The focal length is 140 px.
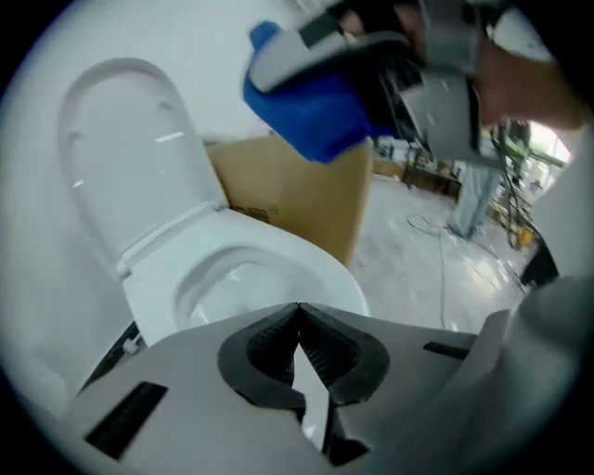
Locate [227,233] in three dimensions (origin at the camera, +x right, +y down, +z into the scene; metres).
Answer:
(-0.190, -0.007, 0.366)

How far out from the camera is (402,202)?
149.5cm

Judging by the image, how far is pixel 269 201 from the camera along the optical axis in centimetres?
39.9

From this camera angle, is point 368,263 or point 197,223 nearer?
point 197,223

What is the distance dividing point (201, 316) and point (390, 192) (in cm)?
230.7

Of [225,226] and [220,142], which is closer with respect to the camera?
[225,226]

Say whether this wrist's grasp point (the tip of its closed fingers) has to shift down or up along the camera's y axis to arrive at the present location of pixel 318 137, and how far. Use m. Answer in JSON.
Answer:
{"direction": "up", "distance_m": 0.132}

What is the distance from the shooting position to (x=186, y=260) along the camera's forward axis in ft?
0.954

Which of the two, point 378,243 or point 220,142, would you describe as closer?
point 220,142

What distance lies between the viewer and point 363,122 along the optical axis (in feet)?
0.289

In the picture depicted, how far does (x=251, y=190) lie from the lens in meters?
0.404

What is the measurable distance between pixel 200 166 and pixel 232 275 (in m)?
0.363

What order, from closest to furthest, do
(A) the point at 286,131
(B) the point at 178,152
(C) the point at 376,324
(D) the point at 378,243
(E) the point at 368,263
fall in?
(C) the point at 376,324, (A) the point at 286,131, (B) the point at 178,152, (E) the point at 368,263, (D) the point at 378,243

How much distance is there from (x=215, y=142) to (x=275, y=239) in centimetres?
51.0

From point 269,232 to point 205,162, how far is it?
302 mm

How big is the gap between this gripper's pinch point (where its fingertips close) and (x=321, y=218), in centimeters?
27.5

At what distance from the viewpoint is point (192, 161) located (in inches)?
13.80

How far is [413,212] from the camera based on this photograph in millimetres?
1305

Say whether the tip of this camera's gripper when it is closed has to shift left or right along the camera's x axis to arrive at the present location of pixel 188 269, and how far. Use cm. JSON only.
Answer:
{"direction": "left", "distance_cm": 25.9}

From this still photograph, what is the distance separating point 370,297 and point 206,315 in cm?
71.9

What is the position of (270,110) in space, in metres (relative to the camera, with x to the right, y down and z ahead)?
(-0.022, -0.106, 0.094)

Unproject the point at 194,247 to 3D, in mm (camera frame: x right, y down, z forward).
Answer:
(-269, 30, 322)

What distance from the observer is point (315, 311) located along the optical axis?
93 millimetres

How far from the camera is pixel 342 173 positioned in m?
0.281

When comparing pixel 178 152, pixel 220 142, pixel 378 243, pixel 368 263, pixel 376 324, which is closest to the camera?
pixel 376 324

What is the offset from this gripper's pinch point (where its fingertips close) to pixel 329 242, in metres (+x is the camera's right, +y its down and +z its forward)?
(0.087, -0.034, 0.278)

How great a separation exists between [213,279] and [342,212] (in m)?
0.404
